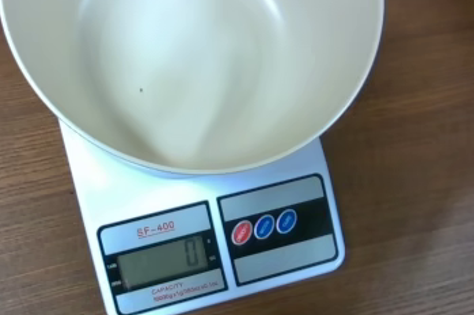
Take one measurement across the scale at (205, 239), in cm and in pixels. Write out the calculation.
Actual span ~ 14.9 cm
Edges: (86, 227), (326, 169)
Apparent span = sqrt((326 - 86)**2 + (227 - 169)**2) = 247 px
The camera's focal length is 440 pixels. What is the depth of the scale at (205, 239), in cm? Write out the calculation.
Distance = focal length * actual span / apparent span = 440 * 14.9 / 247 = 26.5 cm
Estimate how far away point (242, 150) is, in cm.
23.4
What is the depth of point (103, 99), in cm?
24.1
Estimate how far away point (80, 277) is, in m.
0.274
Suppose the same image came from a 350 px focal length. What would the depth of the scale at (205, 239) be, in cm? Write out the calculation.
Distance = focal length * actual span / apparent span = 350 * 14.9 / 247 = 21.1 cm
